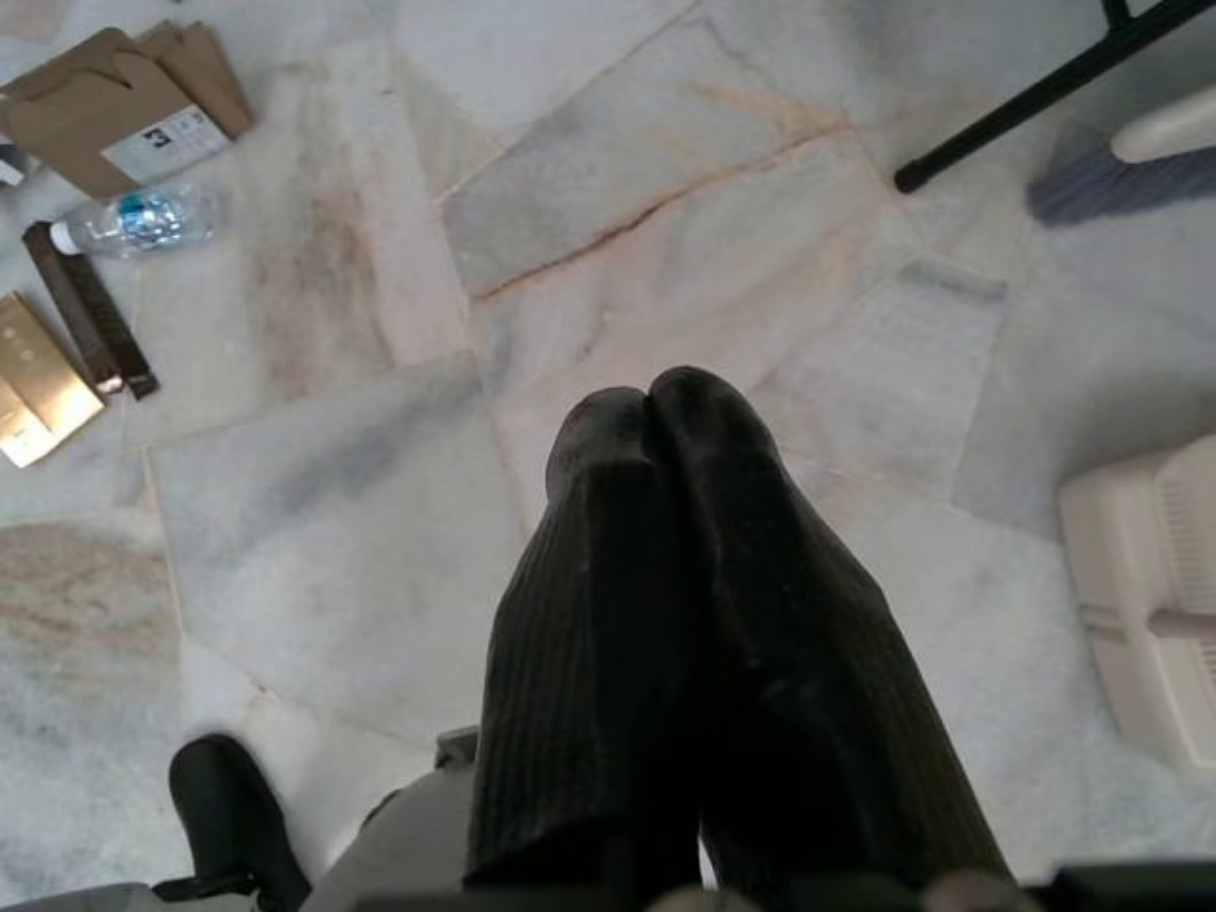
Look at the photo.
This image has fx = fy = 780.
A gripper closing on the small bottle near (162, 217) needs an opening of about 5.0 centimeters.
